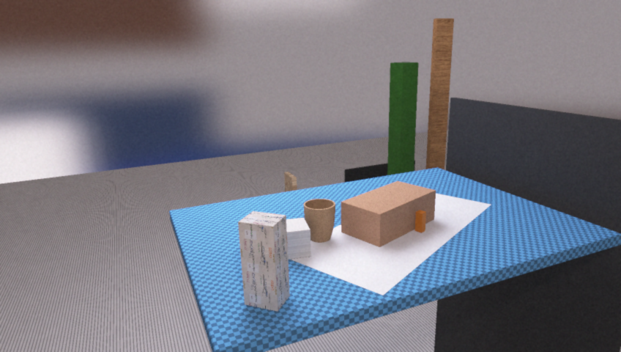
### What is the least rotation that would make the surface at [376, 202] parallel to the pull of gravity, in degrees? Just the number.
90

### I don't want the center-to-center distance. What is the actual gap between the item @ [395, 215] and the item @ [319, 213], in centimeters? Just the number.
2.3

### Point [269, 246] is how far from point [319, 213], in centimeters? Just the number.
27.8

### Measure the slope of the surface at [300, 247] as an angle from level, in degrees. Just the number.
90

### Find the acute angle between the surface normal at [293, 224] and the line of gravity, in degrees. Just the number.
0

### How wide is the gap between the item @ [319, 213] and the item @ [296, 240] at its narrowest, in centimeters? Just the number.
0.9

